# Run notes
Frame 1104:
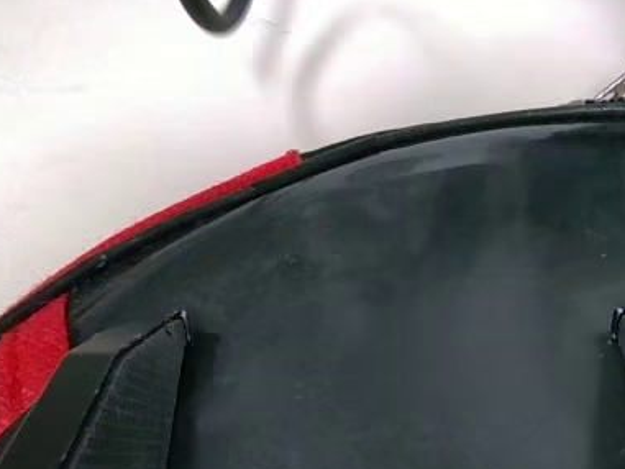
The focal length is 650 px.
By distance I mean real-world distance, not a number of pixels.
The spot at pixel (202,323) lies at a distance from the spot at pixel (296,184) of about 0.03 metres.
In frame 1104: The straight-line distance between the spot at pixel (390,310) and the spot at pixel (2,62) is 0.13 metres.
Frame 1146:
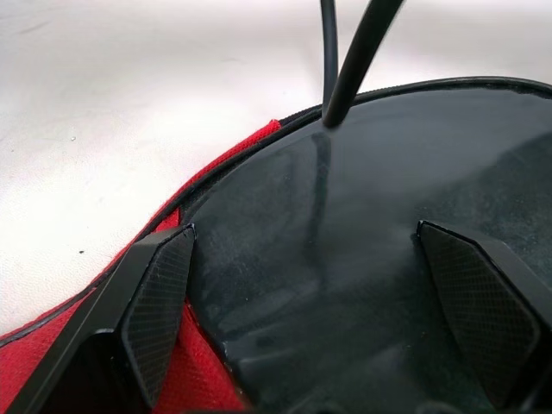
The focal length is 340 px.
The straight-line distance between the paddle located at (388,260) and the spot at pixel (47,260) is 0.11 metres.
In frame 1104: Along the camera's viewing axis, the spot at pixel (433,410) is 0.10 metres out.
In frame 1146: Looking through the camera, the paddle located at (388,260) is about 0.10 metres away.
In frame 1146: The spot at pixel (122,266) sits 0.07 metres from the camera.
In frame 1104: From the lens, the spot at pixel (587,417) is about 0.10 metres away.
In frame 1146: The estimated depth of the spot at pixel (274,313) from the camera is 0.09 metres.
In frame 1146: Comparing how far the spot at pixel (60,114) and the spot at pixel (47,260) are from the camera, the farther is the spot at pixel (60,114).
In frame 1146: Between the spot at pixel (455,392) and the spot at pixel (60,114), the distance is 0.19 metres.
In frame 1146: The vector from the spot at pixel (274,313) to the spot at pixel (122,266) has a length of 0.04 metres.
